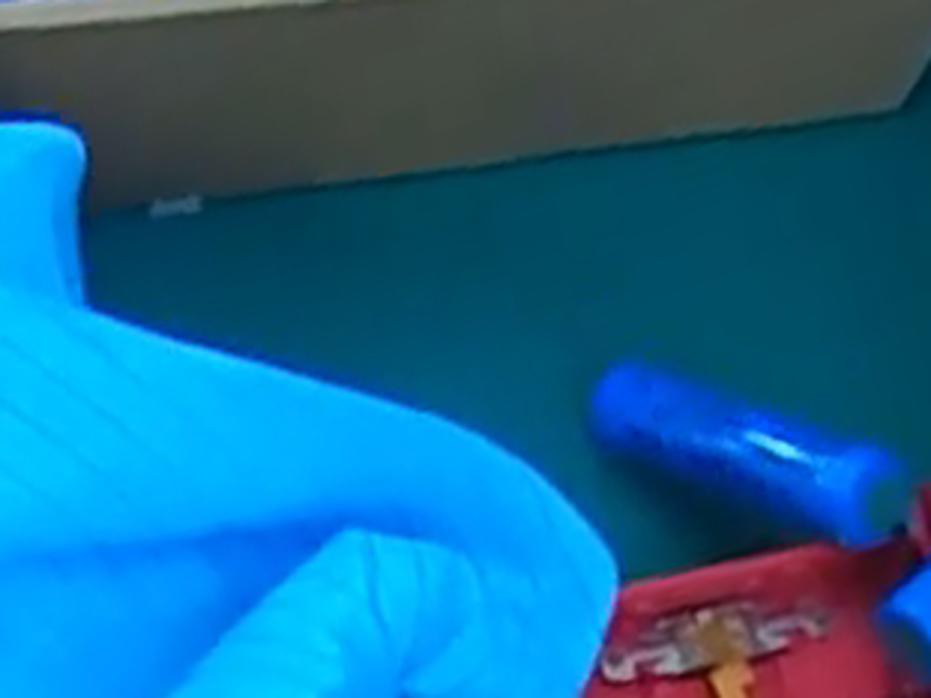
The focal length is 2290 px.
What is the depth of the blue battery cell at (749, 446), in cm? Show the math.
Edges: (589, 403), (909, 517)
True span ≈ 5.1 cm
Span in the image = √((909 - 589)² + (517 - 403)²) = 340 px
Distance = focal length · true span / span in the image = 2290 · 5.1 / 340 = 34.4 cm
